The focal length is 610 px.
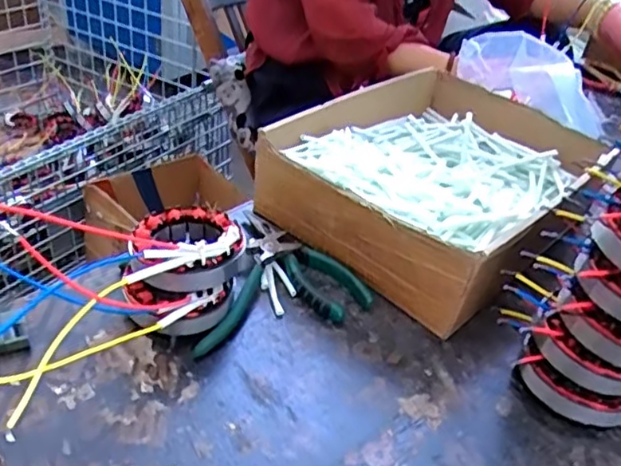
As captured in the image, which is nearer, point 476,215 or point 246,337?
point 246,337

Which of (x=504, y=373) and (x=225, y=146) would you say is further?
(x=225, y=146)

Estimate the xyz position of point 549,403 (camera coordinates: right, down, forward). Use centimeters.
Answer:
(18.0, 12.9, 47.2)

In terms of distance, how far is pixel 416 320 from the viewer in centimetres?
52.2

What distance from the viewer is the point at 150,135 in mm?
1245

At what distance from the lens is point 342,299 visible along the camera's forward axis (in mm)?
532

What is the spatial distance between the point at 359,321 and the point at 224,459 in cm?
17.1

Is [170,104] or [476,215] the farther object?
[170,104]

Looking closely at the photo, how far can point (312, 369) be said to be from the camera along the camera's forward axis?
1.521 feet

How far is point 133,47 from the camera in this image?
145.1cm

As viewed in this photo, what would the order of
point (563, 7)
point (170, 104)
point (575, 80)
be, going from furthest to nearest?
point (170, 104), point (563, 7), point (575, 80)

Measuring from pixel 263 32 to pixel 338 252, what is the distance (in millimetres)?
629

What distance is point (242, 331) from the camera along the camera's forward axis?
1.592 ft

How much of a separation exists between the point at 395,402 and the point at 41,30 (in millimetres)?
1523

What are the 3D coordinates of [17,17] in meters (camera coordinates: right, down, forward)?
(-0.745, -0.550, 1.530)

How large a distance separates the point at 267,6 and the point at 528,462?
2.826 ft

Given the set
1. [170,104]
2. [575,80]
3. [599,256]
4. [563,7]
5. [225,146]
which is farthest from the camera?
[225,146]

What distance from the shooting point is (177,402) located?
0.423m

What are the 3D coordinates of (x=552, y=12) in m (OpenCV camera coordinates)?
(0.352, -0.320, 0.908)

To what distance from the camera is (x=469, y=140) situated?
69.3cm

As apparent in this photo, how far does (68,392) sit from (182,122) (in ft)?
3.136

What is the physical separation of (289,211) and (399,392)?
196mm

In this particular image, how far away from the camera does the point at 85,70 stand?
5.416 feet
